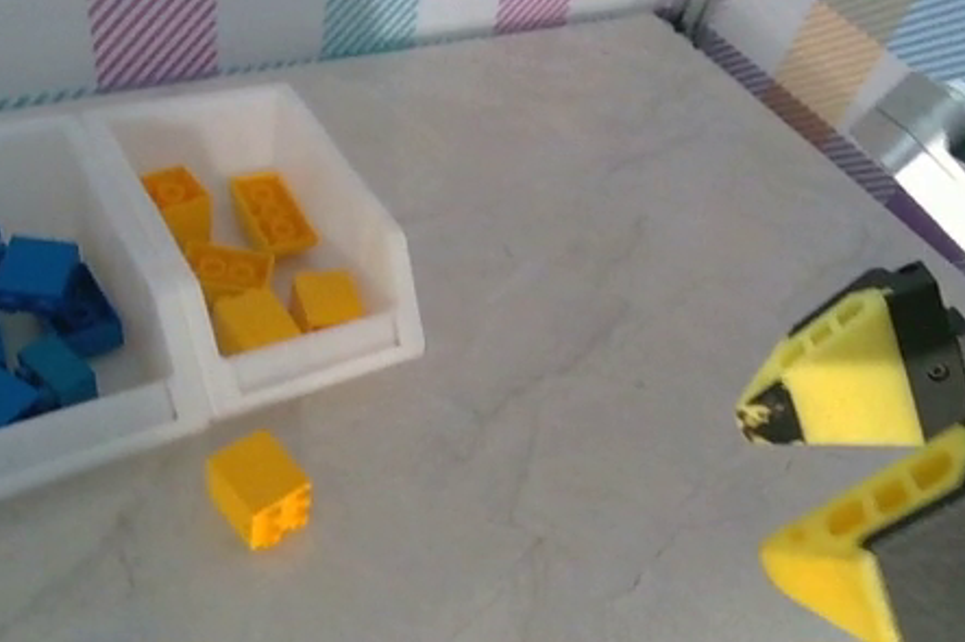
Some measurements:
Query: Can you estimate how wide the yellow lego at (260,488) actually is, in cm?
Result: 4.1 centimeters
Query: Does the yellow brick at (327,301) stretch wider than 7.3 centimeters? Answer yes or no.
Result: no
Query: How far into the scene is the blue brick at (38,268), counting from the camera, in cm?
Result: 42.2 centimeters
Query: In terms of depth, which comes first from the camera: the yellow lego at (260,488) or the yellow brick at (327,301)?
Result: the yellow lego
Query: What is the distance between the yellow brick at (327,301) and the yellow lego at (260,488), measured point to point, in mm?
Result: 122 millimeters
